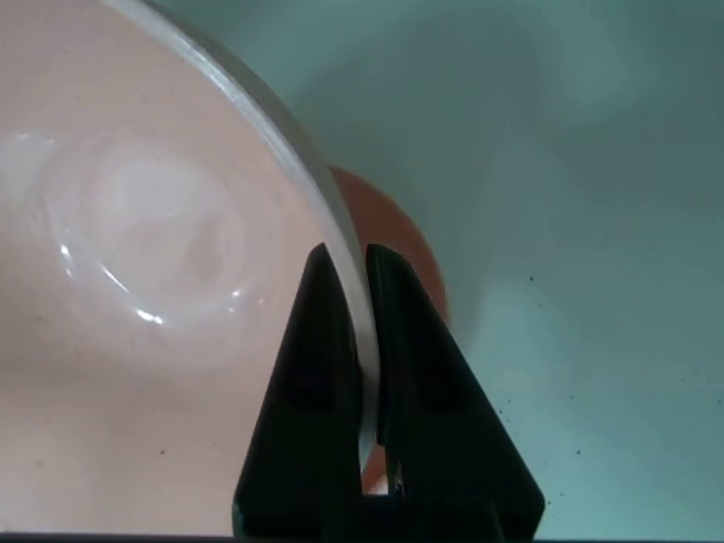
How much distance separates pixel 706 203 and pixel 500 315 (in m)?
0.12

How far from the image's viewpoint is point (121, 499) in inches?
5.72

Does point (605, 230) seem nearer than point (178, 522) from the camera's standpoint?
No

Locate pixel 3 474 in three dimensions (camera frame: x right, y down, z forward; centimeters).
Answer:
(-11.0, 6.3, 14.5)

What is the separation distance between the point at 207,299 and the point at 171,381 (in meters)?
0.03

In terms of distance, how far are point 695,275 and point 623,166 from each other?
0.213 ft

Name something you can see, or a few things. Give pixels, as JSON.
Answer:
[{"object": "orange bowl", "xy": [398, 227]}]

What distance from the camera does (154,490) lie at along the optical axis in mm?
146

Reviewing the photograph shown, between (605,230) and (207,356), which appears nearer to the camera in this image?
(207,356)

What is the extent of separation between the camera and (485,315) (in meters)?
0.22

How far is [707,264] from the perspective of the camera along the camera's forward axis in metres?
0.23

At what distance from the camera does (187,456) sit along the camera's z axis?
149 millimetres

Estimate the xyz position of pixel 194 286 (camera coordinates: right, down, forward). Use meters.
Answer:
(-0.053, 0.005, 0.154)

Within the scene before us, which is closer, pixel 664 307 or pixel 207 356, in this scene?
pixel 207 356

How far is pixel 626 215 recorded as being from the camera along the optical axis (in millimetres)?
246

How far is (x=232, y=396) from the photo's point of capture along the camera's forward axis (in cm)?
15.2

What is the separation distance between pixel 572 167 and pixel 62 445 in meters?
0.25

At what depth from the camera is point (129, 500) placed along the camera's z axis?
0.475 feet
